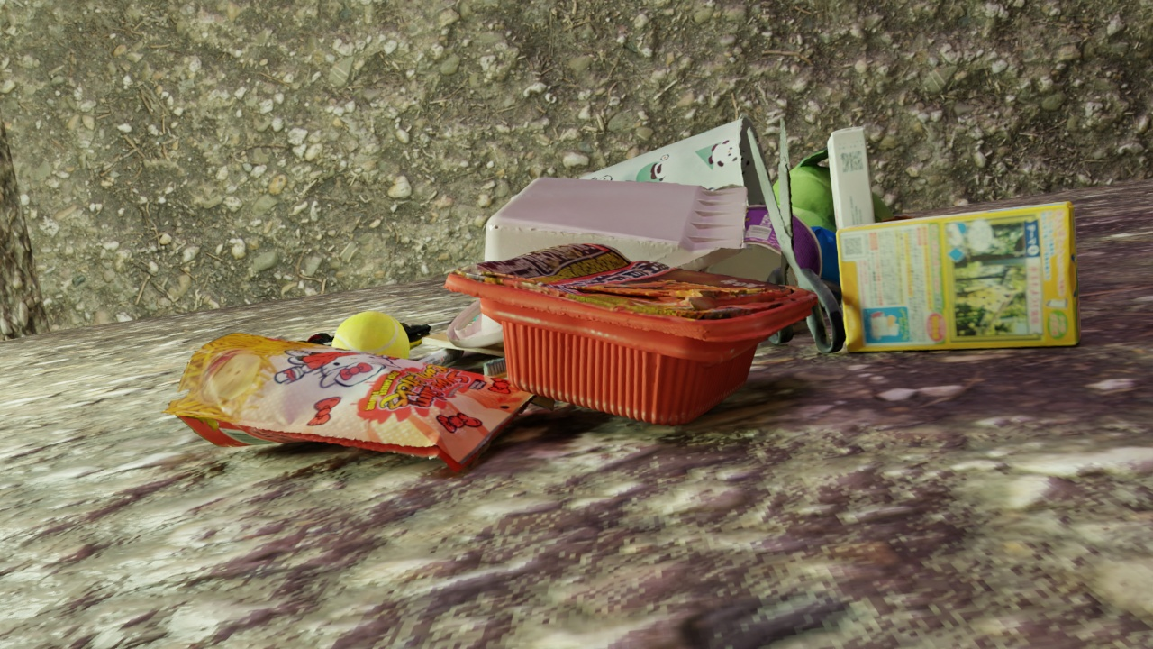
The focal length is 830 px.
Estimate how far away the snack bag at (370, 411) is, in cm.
49.7
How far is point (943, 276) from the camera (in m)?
0.525
